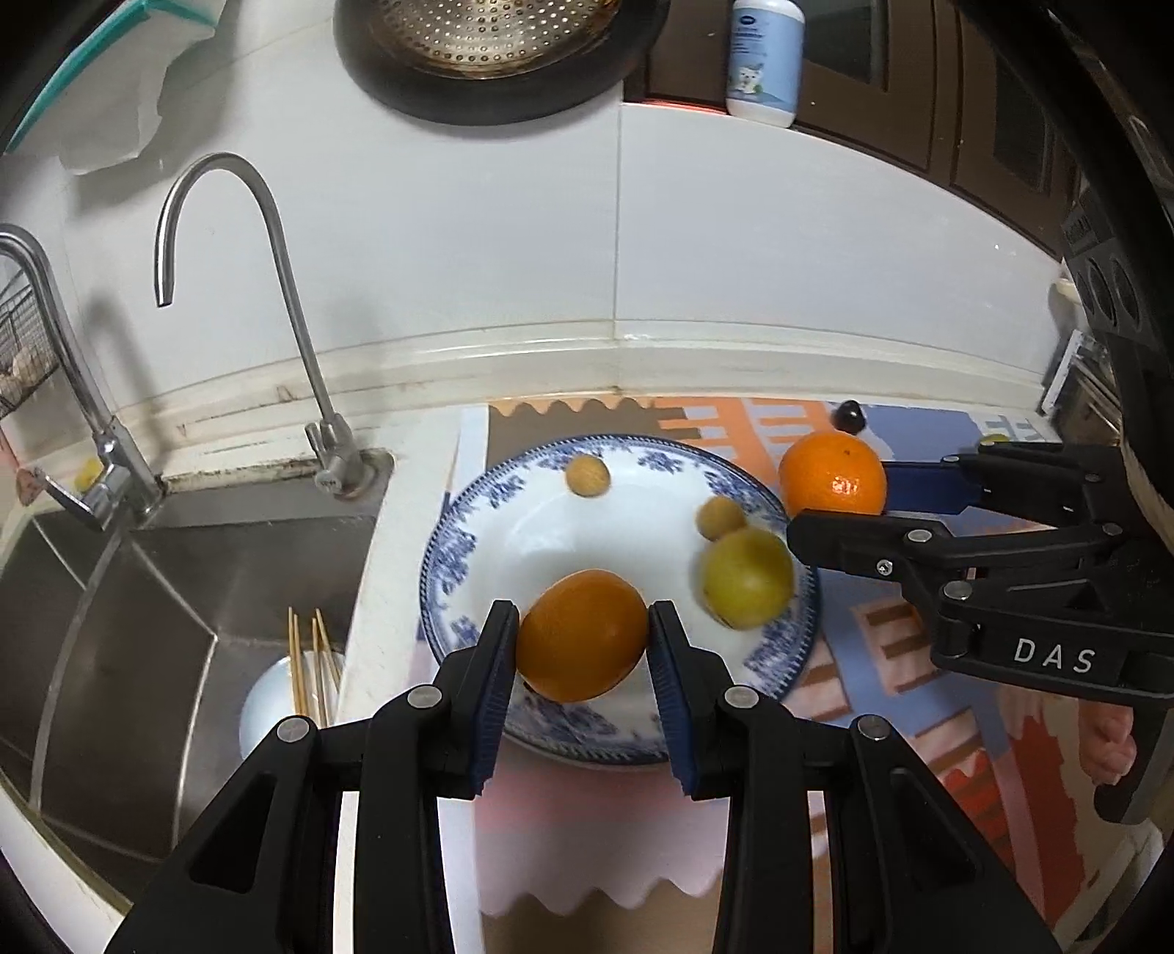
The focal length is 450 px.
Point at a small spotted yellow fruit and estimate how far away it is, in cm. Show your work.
Location: (588, 478)
Endpoints: (565, 475), (610, 475)
Span in the image = 610 − 565 = 45 px
Real span ≈ 2.7 cm
Depth = focal length × real span / span in the image = 450 × 2.7 / 45 = 27.0 cm
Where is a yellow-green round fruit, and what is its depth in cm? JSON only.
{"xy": [748, 571], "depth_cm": 19.4}
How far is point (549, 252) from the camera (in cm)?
30.6
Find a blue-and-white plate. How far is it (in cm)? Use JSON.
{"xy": [515, 531], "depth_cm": 26.1}
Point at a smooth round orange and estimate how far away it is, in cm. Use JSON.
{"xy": [829, 468], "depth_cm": 12.7}
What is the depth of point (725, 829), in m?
0.146
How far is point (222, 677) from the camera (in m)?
0.372
